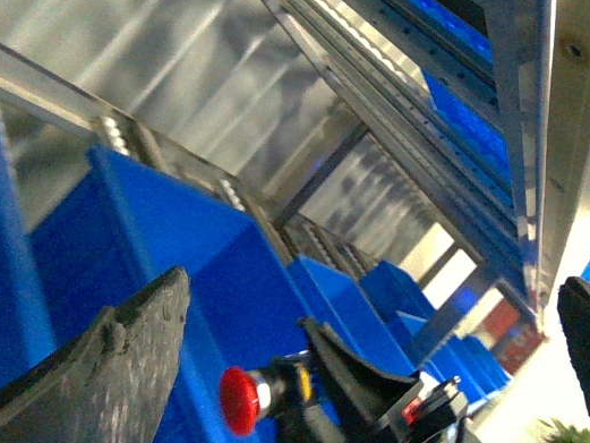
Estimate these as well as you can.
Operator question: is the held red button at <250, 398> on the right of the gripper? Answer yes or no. no
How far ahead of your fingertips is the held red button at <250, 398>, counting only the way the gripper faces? 0.105 metres
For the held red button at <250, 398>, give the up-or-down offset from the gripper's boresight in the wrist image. 0.193 metres down
